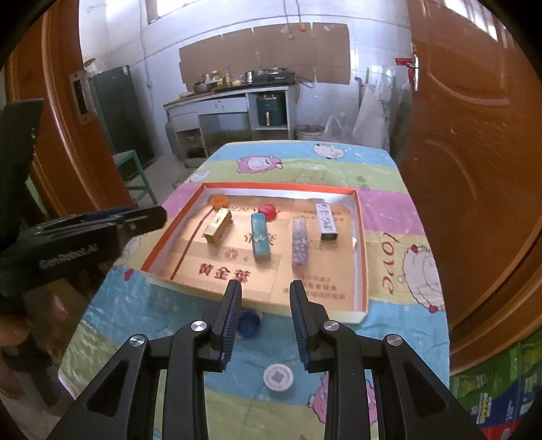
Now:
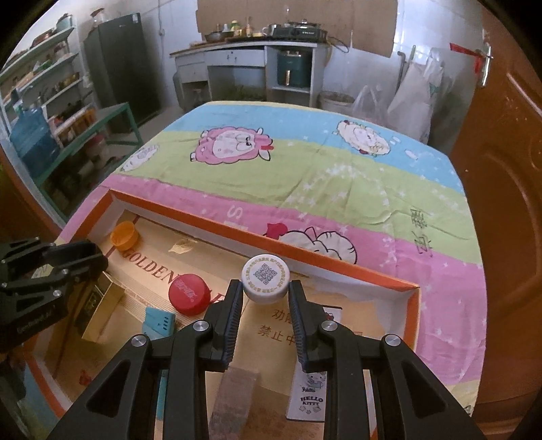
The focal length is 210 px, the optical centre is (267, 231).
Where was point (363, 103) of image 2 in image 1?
[332, 130]
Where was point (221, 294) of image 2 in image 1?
[280, 210]
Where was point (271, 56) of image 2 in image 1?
[251, 102]
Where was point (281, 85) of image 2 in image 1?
[263, 126]
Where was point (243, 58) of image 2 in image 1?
[229, 105]
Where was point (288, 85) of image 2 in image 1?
[268, 125]
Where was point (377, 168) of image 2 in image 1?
[337, 163]
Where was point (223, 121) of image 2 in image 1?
[247, 153]
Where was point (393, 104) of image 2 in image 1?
[356, 125]
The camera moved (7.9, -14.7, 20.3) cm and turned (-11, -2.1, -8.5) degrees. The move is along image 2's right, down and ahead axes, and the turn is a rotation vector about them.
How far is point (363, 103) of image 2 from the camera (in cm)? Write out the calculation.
In image 1: (332, 130)
Lens distortion: too large to triangulate
Estimated depth ~ 80.7 cm
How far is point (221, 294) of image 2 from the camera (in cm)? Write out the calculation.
In image 1: (280, 210)
Lens distortion: small
With the camera's turn undone = (280, 210) rotated by (11, 2.1, 8.5) degrees = (295, 171)
Shift in y = 171 - 294 = -123 px
Pixels from centre = 171 - 231 = -60 px
Depth = (focal length * move down - pixels from centre * move ahead) / shift = (210 * (-14.7) - (-60) * 20.3) / (-123) = (-3087 - (-1218)) / (-123) = -1869 / (-123) = 15.2 cm
